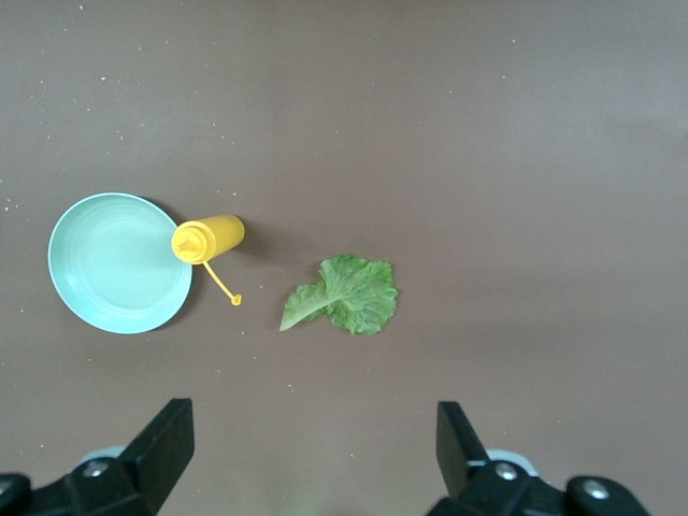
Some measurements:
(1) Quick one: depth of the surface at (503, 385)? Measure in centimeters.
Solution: 62.9 cm
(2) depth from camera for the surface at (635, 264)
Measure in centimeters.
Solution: 59.5 cm
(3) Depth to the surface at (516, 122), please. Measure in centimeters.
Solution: 55.9 cm
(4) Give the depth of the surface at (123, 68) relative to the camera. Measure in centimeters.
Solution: 54.6 cm
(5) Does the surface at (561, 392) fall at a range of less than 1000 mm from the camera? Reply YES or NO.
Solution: YES
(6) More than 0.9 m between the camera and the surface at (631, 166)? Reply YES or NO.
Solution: NO
